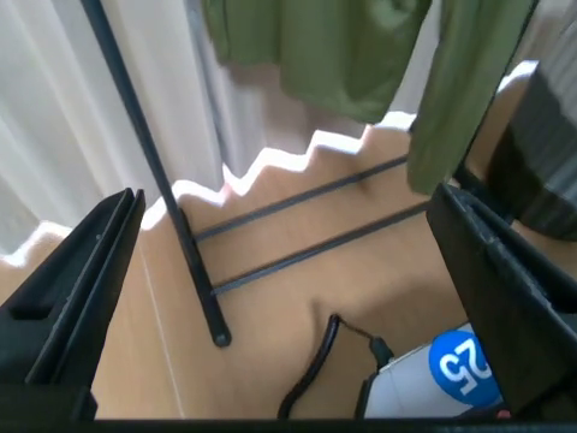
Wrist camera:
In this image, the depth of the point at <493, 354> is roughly 128 millimetres.
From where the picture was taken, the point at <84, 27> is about 631 millimetres away.
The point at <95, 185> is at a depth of 941 millimetres.
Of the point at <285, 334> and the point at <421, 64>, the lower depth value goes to the point at <285, 334>.
